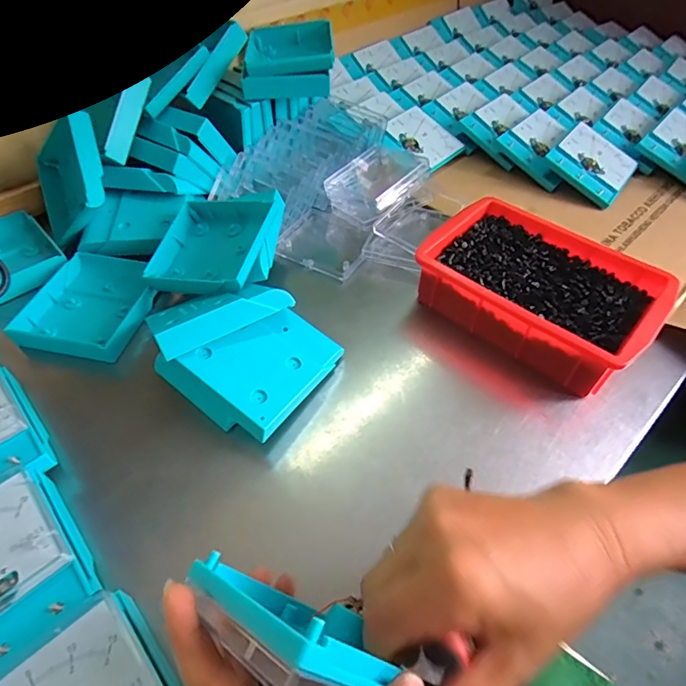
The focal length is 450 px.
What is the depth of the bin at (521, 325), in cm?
43.5
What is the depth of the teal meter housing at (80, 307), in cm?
45.2
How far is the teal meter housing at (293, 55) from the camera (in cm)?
55.6
